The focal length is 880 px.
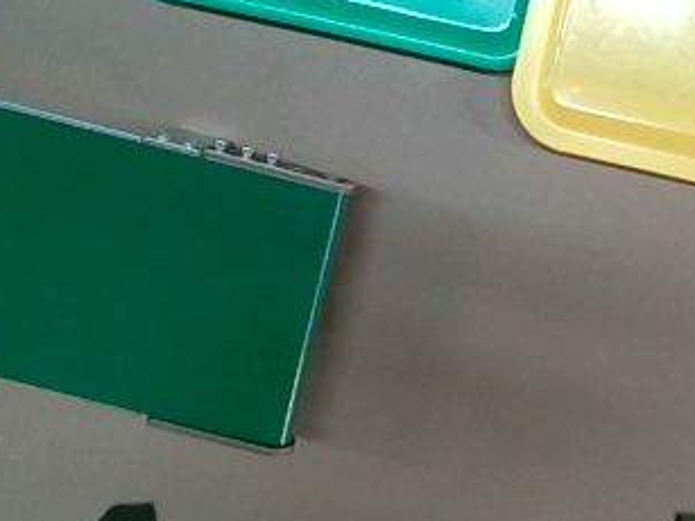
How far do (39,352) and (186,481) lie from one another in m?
0.143

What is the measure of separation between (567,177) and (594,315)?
0.089 metres

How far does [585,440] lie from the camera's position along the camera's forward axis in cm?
55.4

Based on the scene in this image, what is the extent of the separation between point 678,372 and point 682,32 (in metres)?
0.211

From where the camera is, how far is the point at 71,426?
0.606m

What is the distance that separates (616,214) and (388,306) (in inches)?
6.04

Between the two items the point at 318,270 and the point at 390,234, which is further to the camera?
the point at 390,234

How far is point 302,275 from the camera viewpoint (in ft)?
1.607

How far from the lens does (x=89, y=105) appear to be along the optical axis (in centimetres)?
55.8

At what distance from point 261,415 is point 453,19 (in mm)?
254

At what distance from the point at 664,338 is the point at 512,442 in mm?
118

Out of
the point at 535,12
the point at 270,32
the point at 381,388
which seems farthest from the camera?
the point at 381,388

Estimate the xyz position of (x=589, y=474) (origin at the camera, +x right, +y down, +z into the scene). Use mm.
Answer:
(157, 139, 558)

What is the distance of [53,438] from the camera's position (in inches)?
24.01

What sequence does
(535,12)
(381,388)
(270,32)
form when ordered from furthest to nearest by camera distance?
1. (381,388)
2. (270,32)
3. (535,12)

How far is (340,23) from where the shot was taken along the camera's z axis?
1.630 feet

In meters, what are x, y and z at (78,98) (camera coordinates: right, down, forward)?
(-0.162, -0.099, 0.558)

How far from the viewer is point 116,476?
0.609 metres

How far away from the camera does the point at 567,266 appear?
53.2 cm

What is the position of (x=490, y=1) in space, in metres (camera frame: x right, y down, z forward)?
(0.084, -0.153, 0.504)

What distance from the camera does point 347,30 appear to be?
498mm

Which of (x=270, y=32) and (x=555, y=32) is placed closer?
(x=555, y=32)

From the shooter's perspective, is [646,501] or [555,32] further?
[646,501]
